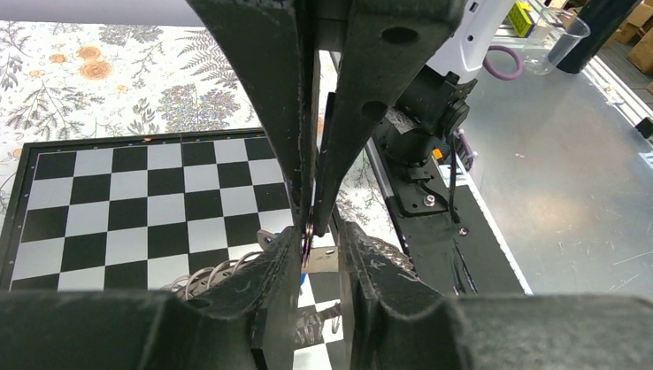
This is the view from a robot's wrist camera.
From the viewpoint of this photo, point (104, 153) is 0.41 meters away.
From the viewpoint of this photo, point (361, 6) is 0.07 meters away.
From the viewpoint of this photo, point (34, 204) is 0.36 meters away.
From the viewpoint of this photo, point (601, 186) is 0.55 meters away.
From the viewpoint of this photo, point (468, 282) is 0.42 meters away.
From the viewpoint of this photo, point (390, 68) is 0.09 meters away.
